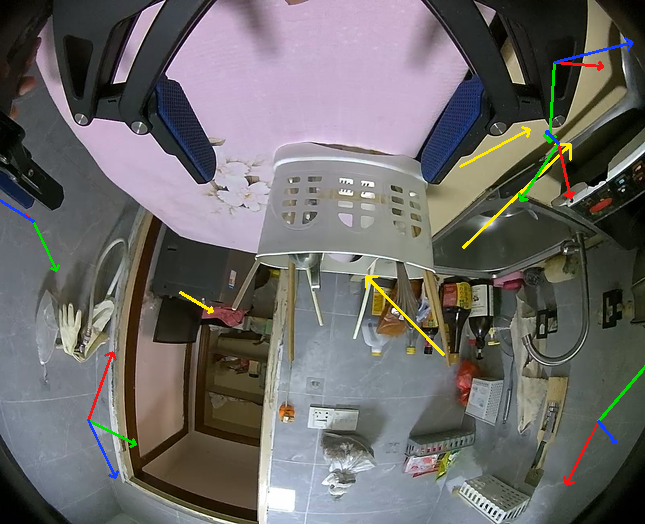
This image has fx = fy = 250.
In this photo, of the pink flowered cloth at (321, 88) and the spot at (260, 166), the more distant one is the spot at (260, 166).
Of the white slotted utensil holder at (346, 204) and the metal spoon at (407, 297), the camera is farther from the white slotted utensil holder.
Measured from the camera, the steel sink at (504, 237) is 22.5 in away.
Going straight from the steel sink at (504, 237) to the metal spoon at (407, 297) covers 23.4 in.
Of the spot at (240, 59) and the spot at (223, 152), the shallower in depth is the spot at (240, 59).
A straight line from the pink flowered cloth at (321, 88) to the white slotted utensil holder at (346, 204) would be 4.4 in long.
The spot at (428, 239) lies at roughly 9.6 in from the camera.
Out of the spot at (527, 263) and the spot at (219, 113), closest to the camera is the spot at (219, 113).
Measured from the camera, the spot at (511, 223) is 20.8 in away.
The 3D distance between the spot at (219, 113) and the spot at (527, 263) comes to 29.2 in.
